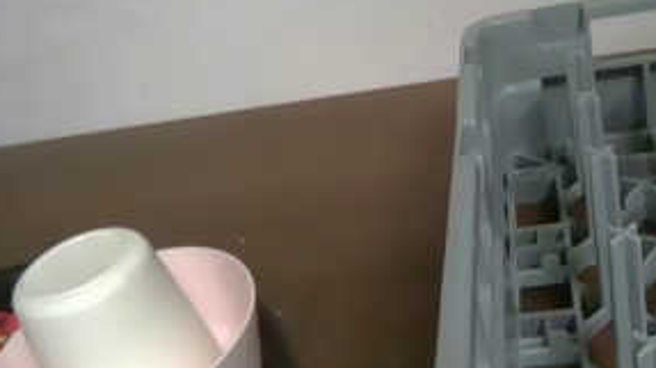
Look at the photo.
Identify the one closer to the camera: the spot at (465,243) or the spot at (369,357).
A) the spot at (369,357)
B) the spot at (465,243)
B)
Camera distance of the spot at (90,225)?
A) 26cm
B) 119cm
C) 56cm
C)
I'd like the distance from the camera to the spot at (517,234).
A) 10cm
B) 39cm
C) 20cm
B)
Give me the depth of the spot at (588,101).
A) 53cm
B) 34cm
B)
